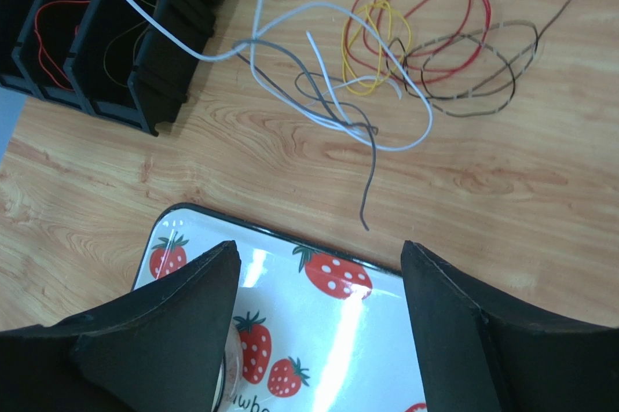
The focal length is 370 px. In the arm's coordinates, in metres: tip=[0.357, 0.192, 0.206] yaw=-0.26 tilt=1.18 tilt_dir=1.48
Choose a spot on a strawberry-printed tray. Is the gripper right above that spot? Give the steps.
Strawberry-printed tray: at (321, 317)
Spot straight below the gripper: (402, 280)
Gap right in the image ~ -0.076 m
Gap up in the image ~ -0.030 m
Image right, in the arm's axes = (cos(yaw), sin(yaw)) = (cos(-0.26), sin(-0.26)) = (0.966, -0.257)
Image up, in the arm's axes = (-sin(yaw), cos(yaw)) = (0.257, 0.966)
Move = gap right * image right + gap up * image up = -0.076 * (0.966, -0.257) + (-0.030) * (0.257, 0.966) = (-0.081, -0.009) m
Goal = tip + move = (0.357, 0.192) + (-0.081, -0.009) = (0.276, 0.183) m
Distance to move = sqrt((-0.081)**2 + (-0.009)**2) = 0.081 m
Lined up (within 0.02 m)? 0.081 >= 0.02, so no
